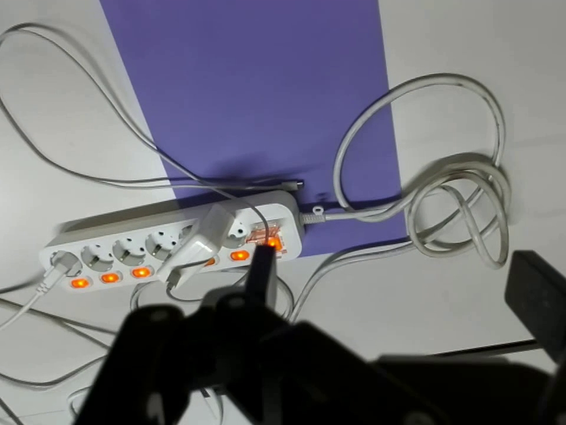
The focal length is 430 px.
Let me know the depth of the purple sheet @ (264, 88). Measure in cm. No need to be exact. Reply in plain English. Measured from the camera, the purple sheet @ (264, 88) is 45 cm away.
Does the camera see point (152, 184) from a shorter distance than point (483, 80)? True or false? false
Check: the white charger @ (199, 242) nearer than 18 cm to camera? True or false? false
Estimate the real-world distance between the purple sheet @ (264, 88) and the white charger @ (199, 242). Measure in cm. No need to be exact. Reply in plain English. The direct distance between the purple sheet @ (264, 88) and the white charger @ (199, 242) works out to 17 cm.
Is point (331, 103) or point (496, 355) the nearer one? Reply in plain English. Looking at point (331, 103) and point (496, 355), the camera sits closer to point (331, 103).
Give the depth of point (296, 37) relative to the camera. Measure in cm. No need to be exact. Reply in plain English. The distance from the camera to point (296, 37) is 42 cm.
